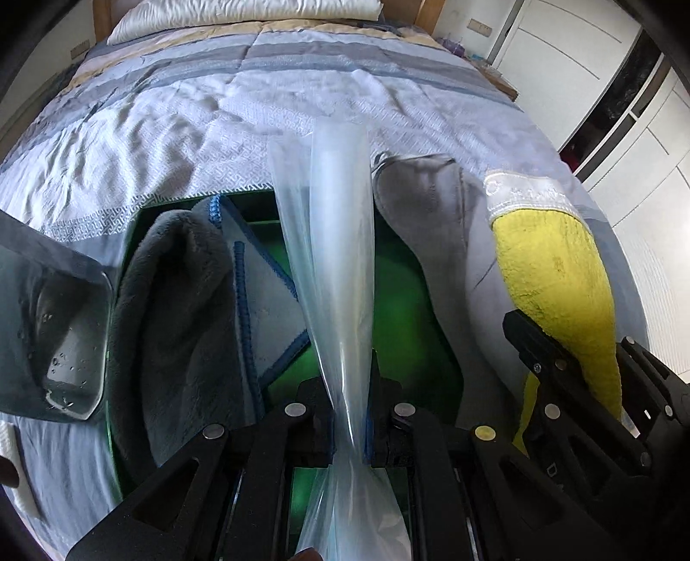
Question: distance from camera to the blue-edged cloth near 268,285?
Options: 12.4 inches | 6.3 inches | 1.6 inches | 3.2 inches
Answer: 6.3 inches

Question: So how far away from us is the dark grey fleece cloth near 173,302 in this picture?
Options: 4.0 inches | 6.8 inches
Answer: 4.0 inches

Question: the depth at the grey sock near 427,207?
Options: 13.9 inches | 7.1 inches
Answer: 7.1 inches

Question: Would you say the translucent plastic bag near 332,242 is behind point 292,338, depth-wise, from the camera's view?
Options: No | Yes
Answer: No

Question: If I'm looking through this camera, how far away is point 280,118?
Options: 9.4 inches | 16.5 inches
Answer: 9.4 inches

